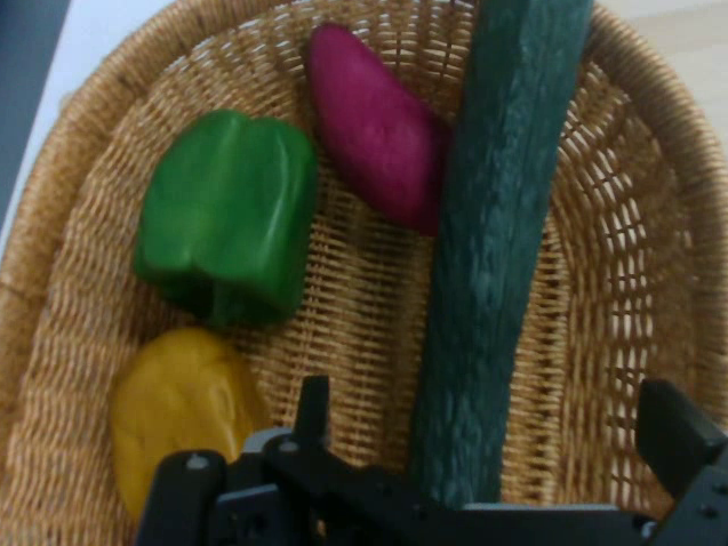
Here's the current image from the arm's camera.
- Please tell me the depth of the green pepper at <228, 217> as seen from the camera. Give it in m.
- About 0.264 meters
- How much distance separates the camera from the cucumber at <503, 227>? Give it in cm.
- About 24.1 centimeters
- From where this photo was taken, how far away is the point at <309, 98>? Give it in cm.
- About 33.7 centimeters
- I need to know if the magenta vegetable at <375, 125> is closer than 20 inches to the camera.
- Yes
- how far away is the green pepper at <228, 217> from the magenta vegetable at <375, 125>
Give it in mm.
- About 74 millimeters
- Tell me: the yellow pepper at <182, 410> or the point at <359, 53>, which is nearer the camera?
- The yellow pepper at <182, 410>
